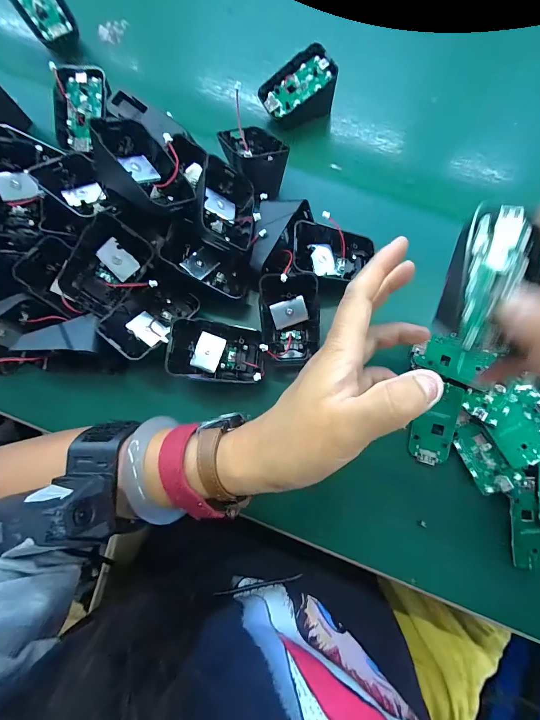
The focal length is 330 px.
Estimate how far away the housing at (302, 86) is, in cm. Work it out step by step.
Edges: (270, 118), (337, 66)
Physical size ≈ 8.0 cm
Apparent size = √((337 − 270)² + (118 − 66)²) = 85 px
Depth = focal length × physical size / apparent size = 330 × 8.0 / 85 = 31.1 cm
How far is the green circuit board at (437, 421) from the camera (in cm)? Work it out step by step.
Edges: (446, 382), (424, 464)
Physical size ≈ 6.6 cm
Apparent size = √((446 − 424)² + (464 − 382)²) = 85 px
Depth = focal length × physical size / apparent size = 330 × 6.6 / 85 = 25.6 cm
